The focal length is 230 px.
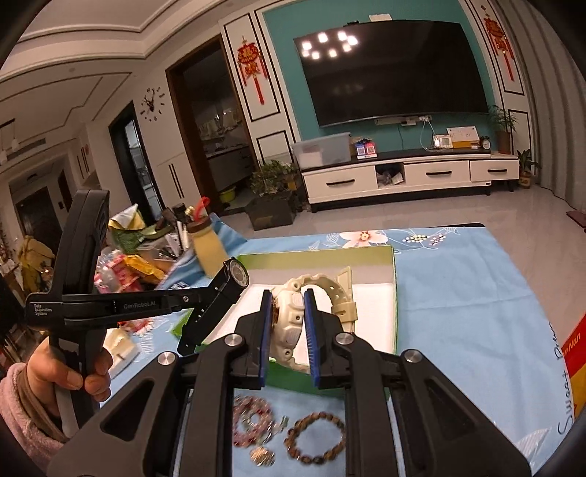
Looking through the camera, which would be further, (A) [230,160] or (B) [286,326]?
(A) [230,160]

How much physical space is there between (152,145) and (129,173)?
1.060 metres

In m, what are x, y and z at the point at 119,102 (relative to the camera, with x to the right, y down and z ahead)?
(-2.745, -2.196, 2.349)

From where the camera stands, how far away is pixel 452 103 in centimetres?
131.3

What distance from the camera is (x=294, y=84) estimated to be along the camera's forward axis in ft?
5.734

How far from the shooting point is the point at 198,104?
3.366m

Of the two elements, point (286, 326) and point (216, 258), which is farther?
point (216, 258)

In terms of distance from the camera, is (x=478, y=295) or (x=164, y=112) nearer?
(x=478, y=295)

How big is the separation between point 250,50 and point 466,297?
2.485 meters

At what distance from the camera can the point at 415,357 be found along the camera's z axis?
0.062 meters

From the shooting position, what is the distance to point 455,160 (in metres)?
1.364

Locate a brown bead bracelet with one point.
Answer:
[317,437]

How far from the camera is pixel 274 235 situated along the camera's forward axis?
1.799 meters

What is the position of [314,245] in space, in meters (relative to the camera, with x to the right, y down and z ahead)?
(0.058, 0.016, 0.526)

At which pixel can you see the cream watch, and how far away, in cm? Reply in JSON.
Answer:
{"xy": [293, 316], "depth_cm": 11.2}

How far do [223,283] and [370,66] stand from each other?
6.871 ft

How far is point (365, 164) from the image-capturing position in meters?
1.640

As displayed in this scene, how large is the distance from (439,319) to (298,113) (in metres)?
2.085

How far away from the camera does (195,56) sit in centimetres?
191.1
